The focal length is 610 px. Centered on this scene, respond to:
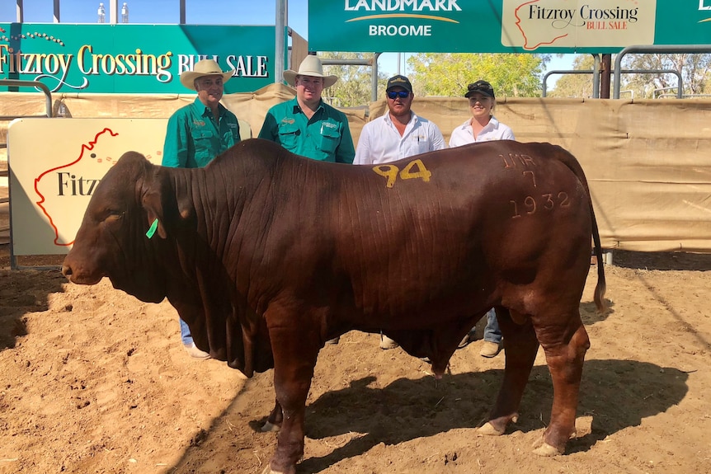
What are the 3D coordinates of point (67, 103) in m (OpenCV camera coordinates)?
(-4.11, -1.90, 8.64)

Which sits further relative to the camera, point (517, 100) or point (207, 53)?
point (207, 53)

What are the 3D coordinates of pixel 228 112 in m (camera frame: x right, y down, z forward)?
(-1.01, -0.99, 4.81)

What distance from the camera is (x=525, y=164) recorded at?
3404 mm

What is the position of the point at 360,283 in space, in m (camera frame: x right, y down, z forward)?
(0.03, 0.25, 3.24)

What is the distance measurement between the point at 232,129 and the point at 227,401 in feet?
6.78

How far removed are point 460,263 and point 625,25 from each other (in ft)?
22.0

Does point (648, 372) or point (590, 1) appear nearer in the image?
point (648, 372)

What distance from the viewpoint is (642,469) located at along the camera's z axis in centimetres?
331

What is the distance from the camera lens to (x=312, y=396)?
169 inches

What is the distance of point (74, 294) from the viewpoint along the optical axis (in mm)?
6223

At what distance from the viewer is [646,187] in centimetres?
813

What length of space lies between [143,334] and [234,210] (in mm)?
2650

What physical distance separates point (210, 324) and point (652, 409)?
2.93 meters

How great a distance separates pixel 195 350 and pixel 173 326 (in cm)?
79

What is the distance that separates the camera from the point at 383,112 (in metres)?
7.94

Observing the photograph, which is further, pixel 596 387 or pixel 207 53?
pixel 207 53

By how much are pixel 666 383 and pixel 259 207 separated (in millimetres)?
3260

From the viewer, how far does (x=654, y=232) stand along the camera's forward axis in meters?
8.20

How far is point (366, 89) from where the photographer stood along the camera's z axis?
4578 centimetres

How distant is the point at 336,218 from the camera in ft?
10.5

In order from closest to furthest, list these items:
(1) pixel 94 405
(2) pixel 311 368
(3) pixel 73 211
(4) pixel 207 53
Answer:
(2) pixel 311 368 → (1) pixel 94 405 → (3) pixel 73 211 → (4) pixel 207 53

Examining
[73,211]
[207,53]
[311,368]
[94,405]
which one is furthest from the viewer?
[207,53]
